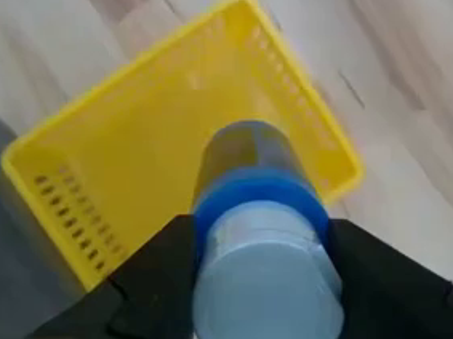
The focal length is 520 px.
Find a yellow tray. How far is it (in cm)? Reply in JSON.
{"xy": [101, 170], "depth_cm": 31.6}
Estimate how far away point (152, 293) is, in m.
0.072
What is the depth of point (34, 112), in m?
0.320
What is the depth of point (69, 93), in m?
0.319
